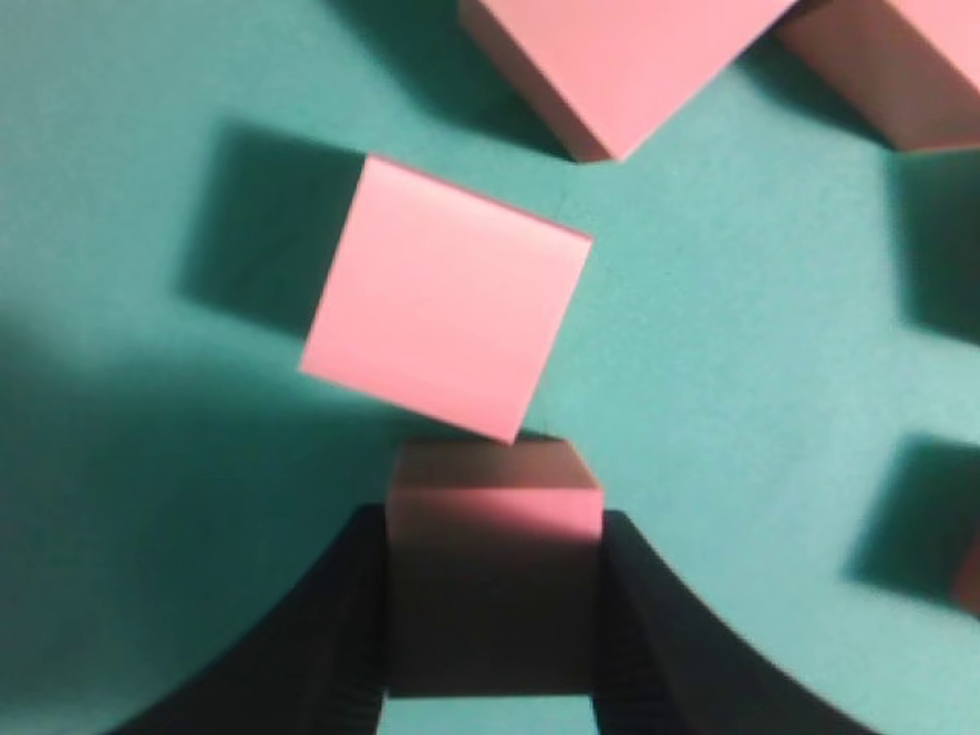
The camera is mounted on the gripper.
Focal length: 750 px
Would you mind estimating how wide the loose cube at <446, 296> is, in cm? Roughly is fine.
3 cm.
Give me the range from the camera to the loose cube at <446, 296>. I need it in cm. Roughly is fine.
10 cm.
distance camera the held cube at <490, 567>
I need it in cm. Roughly is fine.
10 cm.
